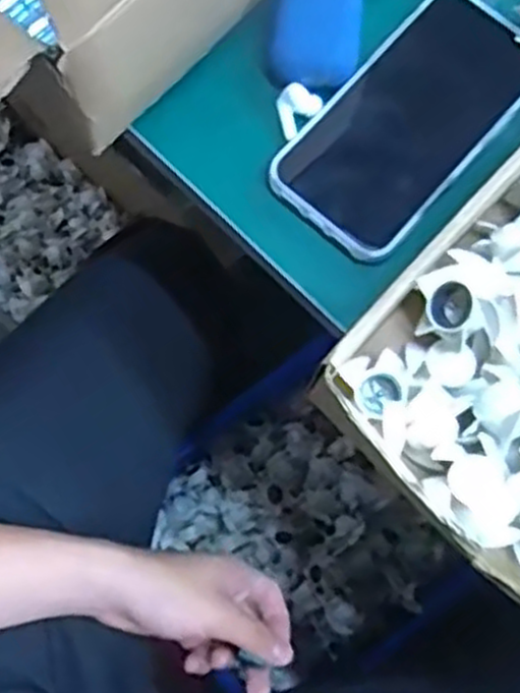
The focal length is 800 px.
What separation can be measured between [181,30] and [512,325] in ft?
0.723

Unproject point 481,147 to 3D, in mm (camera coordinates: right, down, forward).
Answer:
(123, -110, 448)

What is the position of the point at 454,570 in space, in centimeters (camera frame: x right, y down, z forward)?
(23.5, 27.1, 98.4)

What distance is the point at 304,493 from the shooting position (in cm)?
96.0

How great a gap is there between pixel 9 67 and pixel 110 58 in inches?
2.00

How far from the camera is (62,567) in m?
0.495

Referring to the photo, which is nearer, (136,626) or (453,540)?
(453,540)

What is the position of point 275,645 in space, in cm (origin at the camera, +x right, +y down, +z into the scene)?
(1.0, 20.1, 54.2)

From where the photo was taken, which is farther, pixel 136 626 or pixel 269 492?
pixel 269 492

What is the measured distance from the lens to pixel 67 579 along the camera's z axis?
1.632ft

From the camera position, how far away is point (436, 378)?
407 mm

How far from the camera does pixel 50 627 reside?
1.671 ft

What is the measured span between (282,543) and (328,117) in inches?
24.09

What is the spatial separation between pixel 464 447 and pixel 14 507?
32.1cm

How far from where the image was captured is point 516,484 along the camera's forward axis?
374mm

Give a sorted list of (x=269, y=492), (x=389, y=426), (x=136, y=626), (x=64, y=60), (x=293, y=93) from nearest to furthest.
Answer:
(x=64, y=60), (x=389, y=426), (x=293, y=93), (x=136, y=626), (x=269, y=492)

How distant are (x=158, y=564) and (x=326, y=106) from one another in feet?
0.992

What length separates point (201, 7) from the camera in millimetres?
397

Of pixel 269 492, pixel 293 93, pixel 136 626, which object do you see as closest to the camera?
pixel 293 93

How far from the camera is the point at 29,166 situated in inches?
43.32

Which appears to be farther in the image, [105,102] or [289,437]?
[289,437]

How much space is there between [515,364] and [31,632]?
337 mm

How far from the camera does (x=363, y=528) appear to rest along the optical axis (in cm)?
92.6
